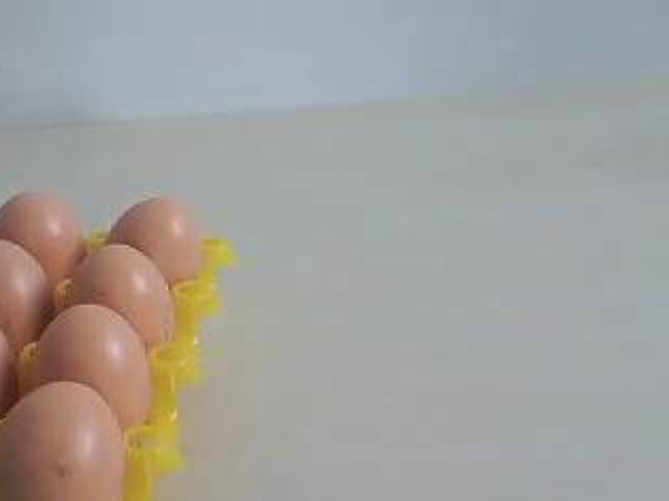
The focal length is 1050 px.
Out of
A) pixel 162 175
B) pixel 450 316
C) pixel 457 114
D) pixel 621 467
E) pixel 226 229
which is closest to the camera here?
pixel 621 467

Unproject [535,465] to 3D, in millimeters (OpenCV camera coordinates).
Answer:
(75, 81, 399)

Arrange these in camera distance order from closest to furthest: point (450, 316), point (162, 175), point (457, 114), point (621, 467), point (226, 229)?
point (621, 467), point (450, 316), point (226, 229), point (162, 175), point (457, 114)

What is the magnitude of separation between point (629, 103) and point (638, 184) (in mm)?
117

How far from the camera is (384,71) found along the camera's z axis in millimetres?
707

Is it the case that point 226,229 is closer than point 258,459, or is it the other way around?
point 258,459

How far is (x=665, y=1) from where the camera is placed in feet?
2.315

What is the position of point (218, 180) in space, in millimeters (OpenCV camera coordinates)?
(-68, -41, 616)

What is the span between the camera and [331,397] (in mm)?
435

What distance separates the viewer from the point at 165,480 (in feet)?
1.282

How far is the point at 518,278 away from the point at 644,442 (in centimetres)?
12.3

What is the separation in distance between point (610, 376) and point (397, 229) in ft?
0.499

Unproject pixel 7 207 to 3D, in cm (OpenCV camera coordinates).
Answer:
(-13.8, -1.8, 43.6)

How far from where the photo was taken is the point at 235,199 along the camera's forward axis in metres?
0.594

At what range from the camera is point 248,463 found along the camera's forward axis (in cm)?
39.9

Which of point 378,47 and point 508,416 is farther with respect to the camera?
point 378,47

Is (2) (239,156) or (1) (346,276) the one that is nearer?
(1) (346,276)

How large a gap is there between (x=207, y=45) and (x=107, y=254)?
31.7 cm

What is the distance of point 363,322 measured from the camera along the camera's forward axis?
0.483m

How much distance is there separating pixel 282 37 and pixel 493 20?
0.449 feet

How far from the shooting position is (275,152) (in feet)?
2.123

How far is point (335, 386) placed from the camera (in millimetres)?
441
